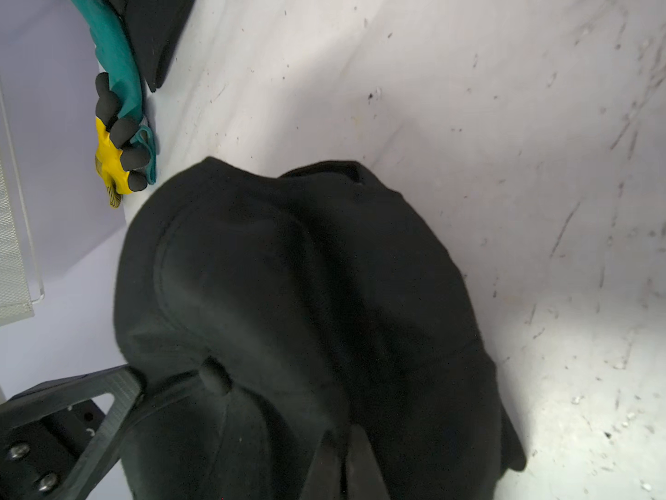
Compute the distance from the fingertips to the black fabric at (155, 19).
The fingertips are 38.9 centimetres from the black fabric at (155, 19).
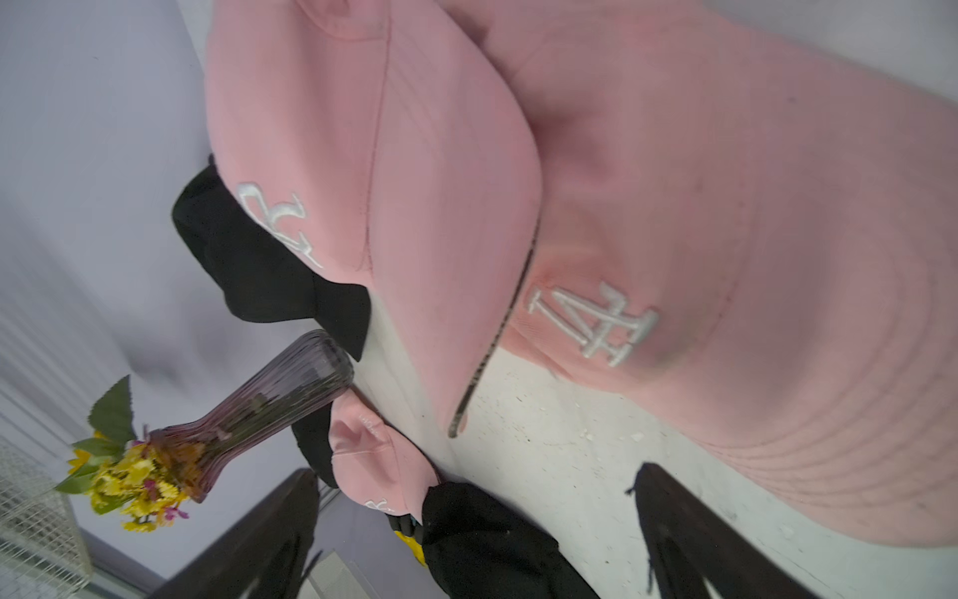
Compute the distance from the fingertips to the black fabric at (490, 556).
The fingertips are 32.3 centimetres from the black fabric at (490, 556).
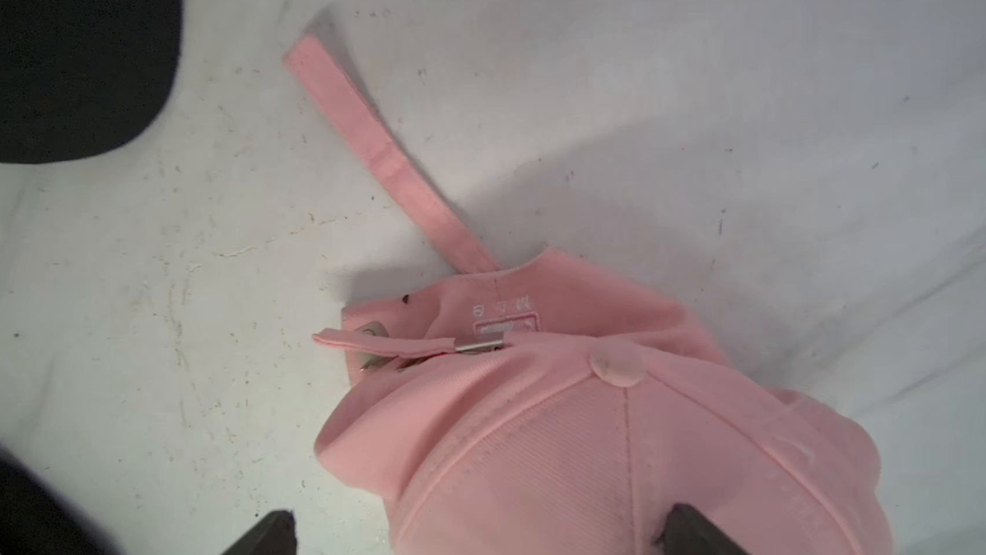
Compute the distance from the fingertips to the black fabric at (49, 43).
The fingertips are 25.3 centimetres from the black fabric at (49, 43).
